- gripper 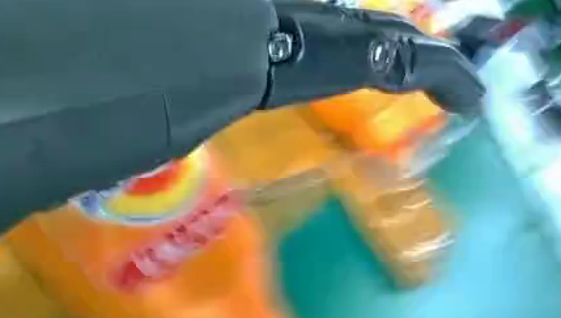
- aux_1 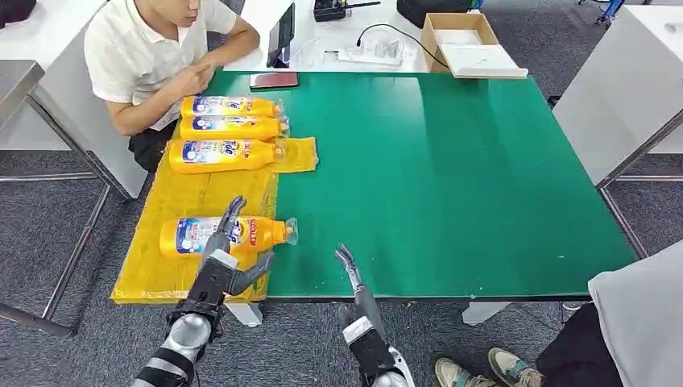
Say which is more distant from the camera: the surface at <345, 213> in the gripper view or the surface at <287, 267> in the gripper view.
surface at <345, 213> in the gripper view
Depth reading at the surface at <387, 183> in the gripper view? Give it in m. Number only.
0.433
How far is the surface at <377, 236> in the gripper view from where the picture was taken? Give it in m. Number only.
0.397
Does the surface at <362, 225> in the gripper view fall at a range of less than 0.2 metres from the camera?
No.
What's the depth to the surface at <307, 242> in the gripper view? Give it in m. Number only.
0.347
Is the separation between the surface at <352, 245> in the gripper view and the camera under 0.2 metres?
No.
